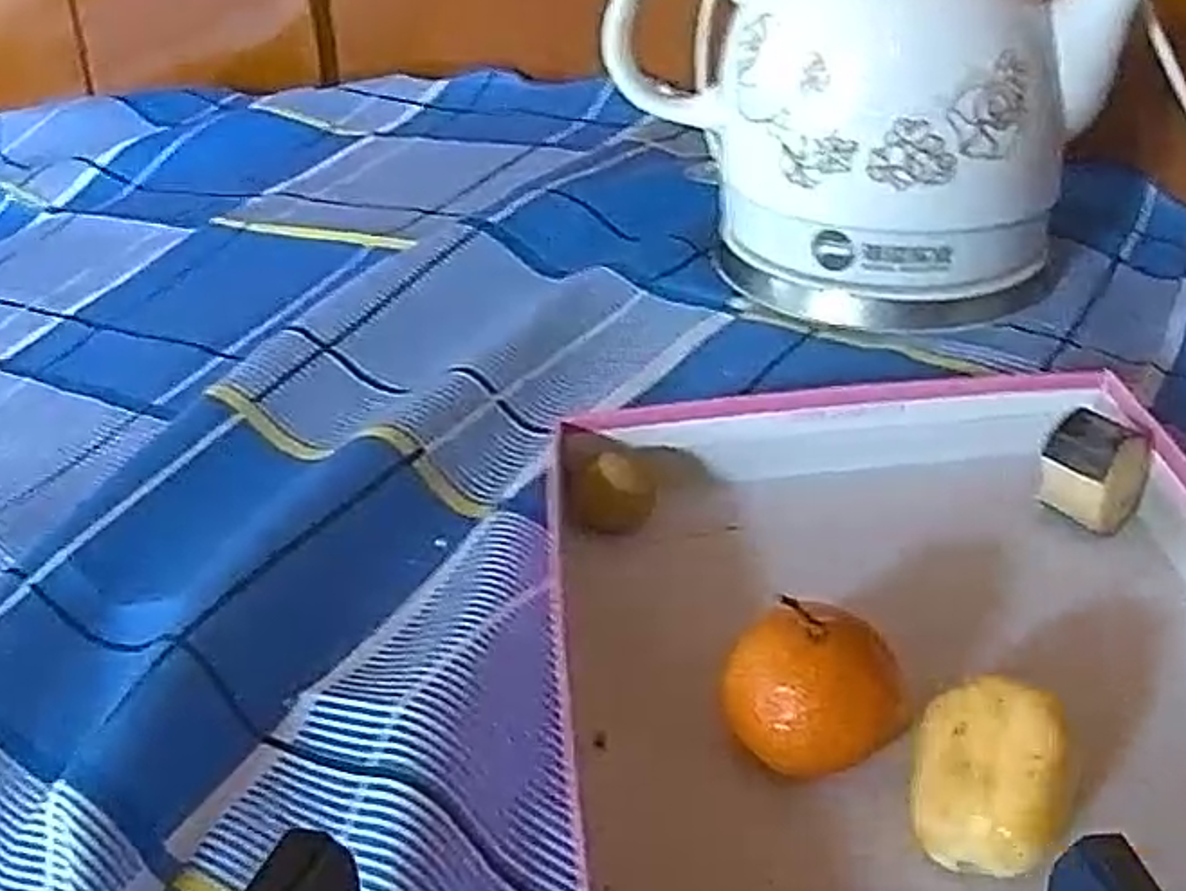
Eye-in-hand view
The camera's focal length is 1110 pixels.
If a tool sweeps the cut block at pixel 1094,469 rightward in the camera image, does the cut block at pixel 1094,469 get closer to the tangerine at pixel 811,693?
no
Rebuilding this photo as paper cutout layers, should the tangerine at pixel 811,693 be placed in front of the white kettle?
yes
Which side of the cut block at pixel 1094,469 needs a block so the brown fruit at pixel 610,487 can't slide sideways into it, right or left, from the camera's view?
left
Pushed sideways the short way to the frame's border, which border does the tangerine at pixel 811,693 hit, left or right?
right
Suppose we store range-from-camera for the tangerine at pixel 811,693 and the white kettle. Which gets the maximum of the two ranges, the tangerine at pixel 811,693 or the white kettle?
the white kettle
